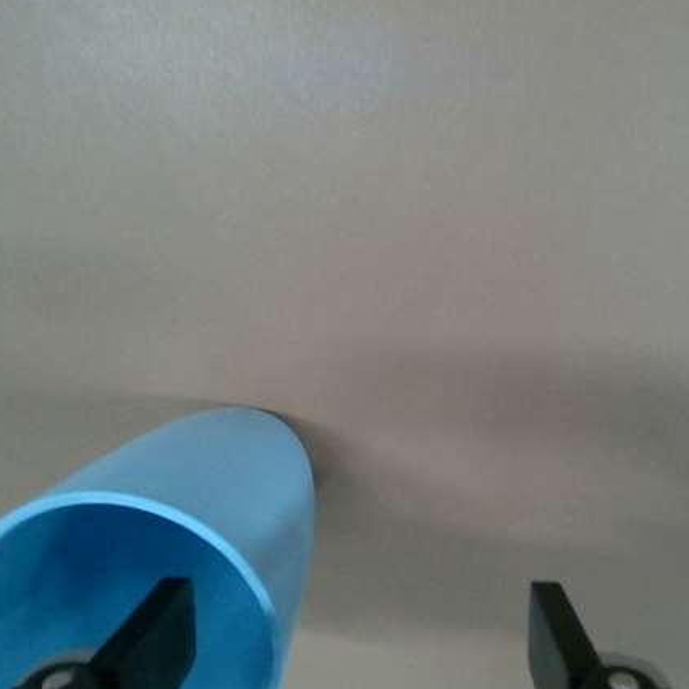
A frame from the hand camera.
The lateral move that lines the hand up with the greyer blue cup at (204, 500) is 0.038 m left.
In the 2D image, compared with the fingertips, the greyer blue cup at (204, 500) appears higher.
